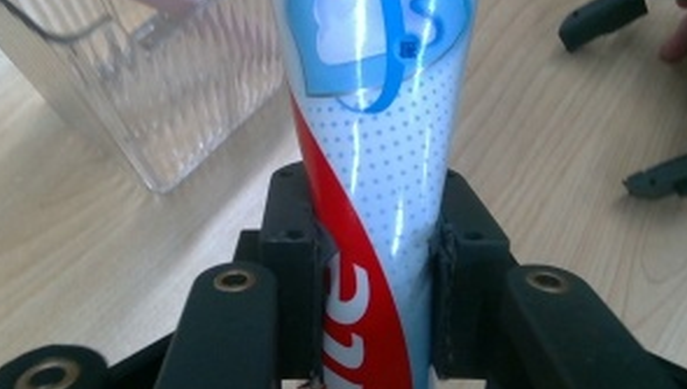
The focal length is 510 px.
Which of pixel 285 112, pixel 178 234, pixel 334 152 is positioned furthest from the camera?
pixel 285 112

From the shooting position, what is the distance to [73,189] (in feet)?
0.726

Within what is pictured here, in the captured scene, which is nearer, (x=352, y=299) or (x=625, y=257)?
(x=352, y=299)

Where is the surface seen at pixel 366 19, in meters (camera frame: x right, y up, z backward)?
(0.004, 0.027, -0.080)

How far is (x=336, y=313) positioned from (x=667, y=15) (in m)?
0.317

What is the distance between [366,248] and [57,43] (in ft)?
0.332

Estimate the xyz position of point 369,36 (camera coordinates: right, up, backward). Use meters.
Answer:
(0.004, 0.025, -0.080)

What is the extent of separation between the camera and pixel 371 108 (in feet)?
0.271

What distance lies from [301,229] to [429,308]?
0.089 ft

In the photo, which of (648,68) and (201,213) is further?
(648,68)

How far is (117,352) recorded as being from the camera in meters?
0.195

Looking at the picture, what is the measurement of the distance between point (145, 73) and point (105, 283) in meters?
0.096

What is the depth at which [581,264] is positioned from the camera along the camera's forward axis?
232mm

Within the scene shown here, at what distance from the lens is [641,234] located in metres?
0.241

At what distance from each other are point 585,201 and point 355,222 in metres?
0.197

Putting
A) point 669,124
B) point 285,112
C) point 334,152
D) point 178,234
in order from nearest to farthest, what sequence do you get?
1. point 334,152
2. point 178,234
3. point 285,112
4. point 669,124

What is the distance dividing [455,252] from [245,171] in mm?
166

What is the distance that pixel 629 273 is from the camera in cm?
23.2

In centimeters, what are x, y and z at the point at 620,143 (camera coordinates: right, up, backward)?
(14.2, 2.6, -26.2)

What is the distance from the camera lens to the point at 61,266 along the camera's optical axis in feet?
0.679

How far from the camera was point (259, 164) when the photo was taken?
0.774 ft

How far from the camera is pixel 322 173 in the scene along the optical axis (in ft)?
0.282

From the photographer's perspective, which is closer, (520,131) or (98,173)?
(98,173)
